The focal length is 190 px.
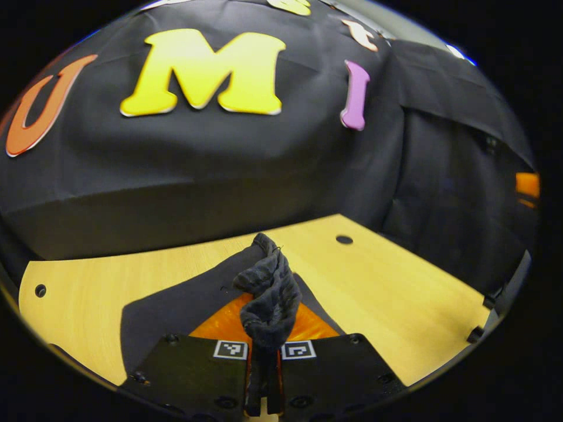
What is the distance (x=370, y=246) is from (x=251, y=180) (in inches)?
13.46

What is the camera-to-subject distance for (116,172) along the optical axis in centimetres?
25.0

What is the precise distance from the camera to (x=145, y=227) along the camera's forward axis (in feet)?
1.116

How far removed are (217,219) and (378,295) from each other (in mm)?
398

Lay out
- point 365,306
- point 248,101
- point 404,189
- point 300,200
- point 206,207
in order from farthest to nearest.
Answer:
point 404,189 > point 300,200 > point 206,207 > point 248,101 > point 365,306

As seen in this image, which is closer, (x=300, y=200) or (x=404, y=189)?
(x=300, y=200)

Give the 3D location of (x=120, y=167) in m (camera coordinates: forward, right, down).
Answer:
(0.252, -0.305, -0.098)

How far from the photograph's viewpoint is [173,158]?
12.36 inches

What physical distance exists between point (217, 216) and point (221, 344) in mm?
402

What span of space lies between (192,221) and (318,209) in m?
0.383

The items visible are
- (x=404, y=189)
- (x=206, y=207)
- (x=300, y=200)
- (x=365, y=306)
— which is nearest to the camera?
(x=365, y=306)

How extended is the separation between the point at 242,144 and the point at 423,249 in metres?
0.929

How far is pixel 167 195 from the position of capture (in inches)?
13.34

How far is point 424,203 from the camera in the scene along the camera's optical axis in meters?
0.605

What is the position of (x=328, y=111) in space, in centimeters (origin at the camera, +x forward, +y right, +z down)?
(42.6, 12.9, -30.3)

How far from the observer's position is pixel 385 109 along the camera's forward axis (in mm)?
517

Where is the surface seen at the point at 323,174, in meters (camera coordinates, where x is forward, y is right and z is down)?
(0.538, 0.125, -0.121)

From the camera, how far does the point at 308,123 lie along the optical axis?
42.2cm

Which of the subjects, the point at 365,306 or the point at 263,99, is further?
the point at 263,99

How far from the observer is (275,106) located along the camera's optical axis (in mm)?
364

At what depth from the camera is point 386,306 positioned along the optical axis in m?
0.241

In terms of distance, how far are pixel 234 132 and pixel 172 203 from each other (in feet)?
0.718

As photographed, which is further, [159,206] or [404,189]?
[404,189]
